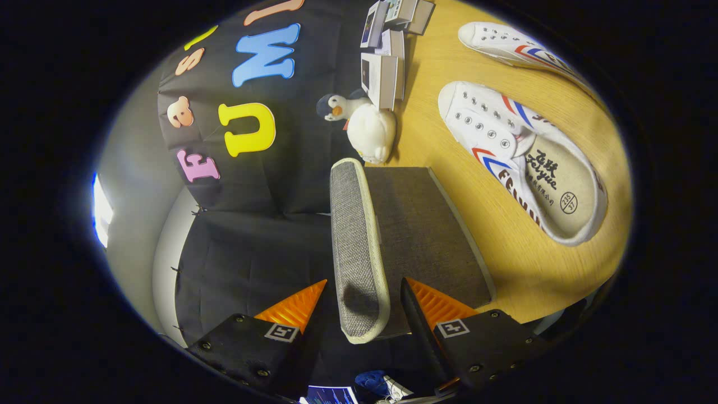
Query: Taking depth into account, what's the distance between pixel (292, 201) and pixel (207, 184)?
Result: About 0.63 meters
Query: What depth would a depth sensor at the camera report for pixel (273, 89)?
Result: About 0.55 meters
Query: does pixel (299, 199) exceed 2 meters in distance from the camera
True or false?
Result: False
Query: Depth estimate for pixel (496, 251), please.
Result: About 0.18 meters
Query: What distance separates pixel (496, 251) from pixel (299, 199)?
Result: About 1.10 meters
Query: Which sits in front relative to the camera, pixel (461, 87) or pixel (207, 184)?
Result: Pixel (461, 87)
